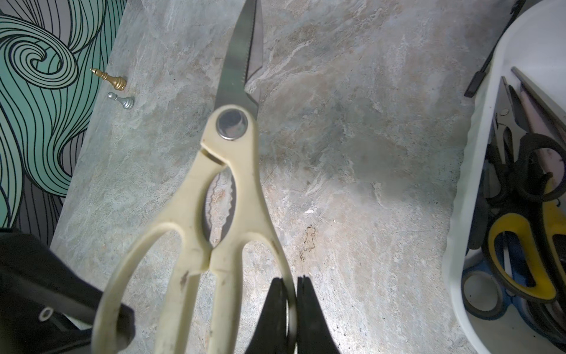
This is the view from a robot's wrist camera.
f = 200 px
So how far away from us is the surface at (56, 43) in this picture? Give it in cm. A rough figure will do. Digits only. 44
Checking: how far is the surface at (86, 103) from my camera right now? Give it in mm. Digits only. 486
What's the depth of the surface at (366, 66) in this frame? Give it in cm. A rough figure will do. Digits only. 24
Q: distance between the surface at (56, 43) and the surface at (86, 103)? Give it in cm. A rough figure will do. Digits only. 12
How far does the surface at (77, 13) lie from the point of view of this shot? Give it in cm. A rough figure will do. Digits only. 46
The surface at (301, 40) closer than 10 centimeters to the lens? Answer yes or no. no
